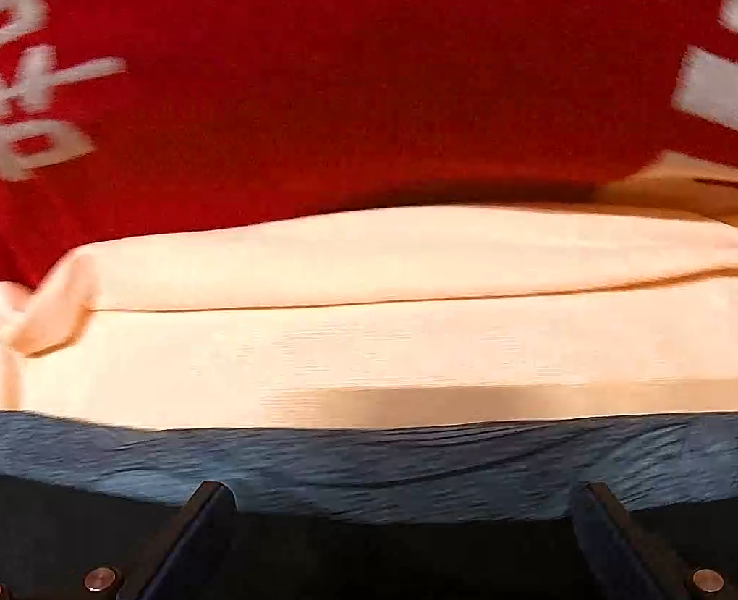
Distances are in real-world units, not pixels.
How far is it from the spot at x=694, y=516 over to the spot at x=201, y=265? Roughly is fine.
21 cm
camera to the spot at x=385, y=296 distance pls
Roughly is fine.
16 cm
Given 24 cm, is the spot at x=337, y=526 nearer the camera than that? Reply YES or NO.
YES
